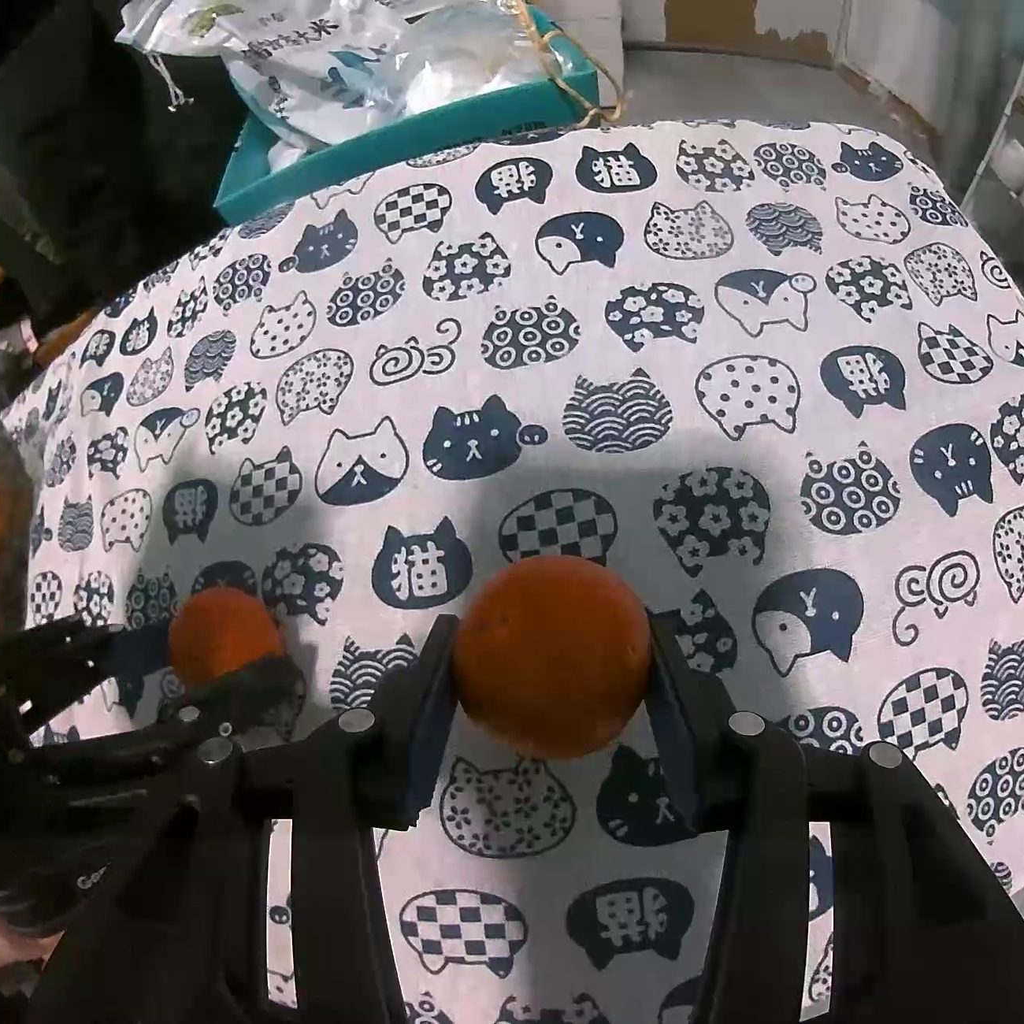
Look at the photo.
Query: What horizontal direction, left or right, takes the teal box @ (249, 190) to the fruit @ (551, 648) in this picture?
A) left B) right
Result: B
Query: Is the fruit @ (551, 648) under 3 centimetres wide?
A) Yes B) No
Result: B
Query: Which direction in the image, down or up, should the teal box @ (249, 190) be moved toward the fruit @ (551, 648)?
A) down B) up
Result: A
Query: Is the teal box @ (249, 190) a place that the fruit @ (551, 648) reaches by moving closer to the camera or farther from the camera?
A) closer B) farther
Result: B
